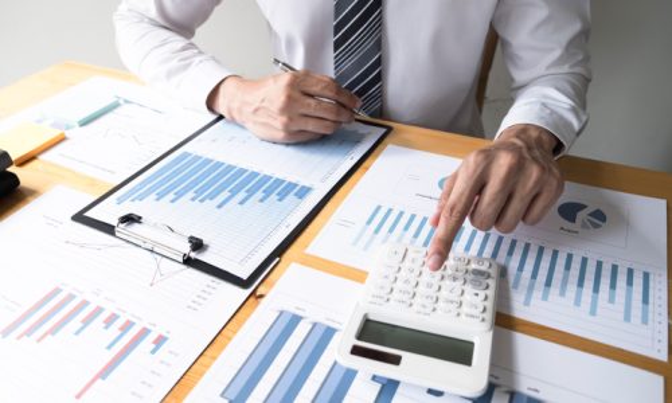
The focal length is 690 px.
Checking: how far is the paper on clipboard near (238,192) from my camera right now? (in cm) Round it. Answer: Approx. 75 cm.
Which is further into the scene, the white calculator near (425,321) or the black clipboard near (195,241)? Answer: The black clipboard.
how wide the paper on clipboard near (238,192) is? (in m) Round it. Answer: Approx. 0.18 m.
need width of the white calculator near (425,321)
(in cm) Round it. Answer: Approx. 12 cm.
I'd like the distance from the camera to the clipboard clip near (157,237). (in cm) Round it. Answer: Approx. 68 cm.
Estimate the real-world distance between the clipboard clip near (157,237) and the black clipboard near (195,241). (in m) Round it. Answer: Approx. 0.04 m.
